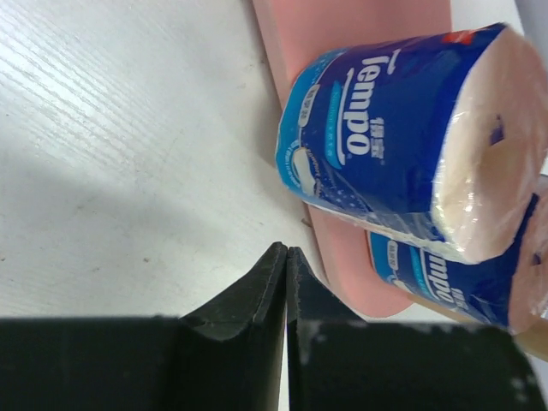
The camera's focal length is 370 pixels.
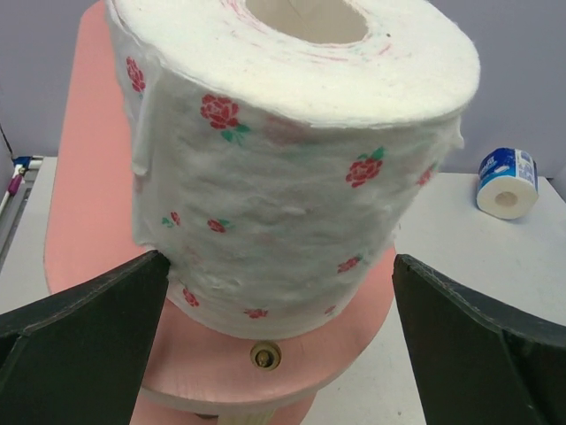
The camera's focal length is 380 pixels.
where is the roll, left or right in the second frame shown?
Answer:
right
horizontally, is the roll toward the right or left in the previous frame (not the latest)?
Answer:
right
